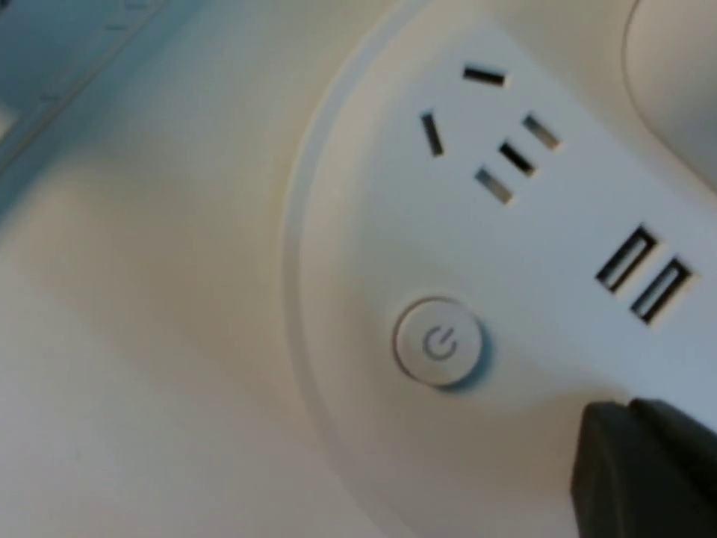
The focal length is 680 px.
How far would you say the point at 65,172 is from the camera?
0.14 meters

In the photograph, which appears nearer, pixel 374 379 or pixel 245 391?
pixel 374 379

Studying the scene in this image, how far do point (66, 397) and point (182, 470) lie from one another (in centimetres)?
2.7

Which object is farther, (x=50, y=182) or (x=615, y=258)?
(x=50, y=182)

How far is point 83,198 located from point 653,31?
0.351 ft

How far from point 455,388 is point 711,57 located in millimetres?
62

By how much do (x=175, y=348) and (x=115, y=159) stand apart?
0.129ft

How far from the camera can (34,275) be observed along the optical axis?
0.14 meters

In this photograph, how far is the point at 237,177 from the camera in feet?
0.45

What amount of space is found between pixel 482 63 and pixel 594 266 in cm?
3.9

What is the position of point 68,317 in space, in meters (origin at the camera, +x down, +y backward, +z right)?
(0.010, -0.137, -0.058)

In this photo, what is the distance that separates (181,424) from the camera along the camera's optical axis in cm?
13.8

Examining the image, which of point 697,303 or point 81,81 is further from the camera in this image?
point 81,81

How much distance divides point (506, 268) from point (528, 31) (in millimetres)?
39

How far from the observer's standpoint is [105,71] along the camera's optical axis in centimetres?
13.6

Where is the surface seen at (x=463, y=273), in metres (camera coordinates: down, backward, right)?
(0.001, -0.112, 0.017)

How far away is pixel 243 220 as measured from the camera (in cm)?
13.8

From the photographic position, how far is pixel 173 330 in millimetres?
138

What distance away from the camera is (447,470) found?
11.3 cm

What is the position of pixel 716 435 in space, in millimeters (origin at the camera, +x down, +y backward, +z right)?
(27, -108, 58)

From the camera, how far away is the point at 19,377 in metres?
0.14
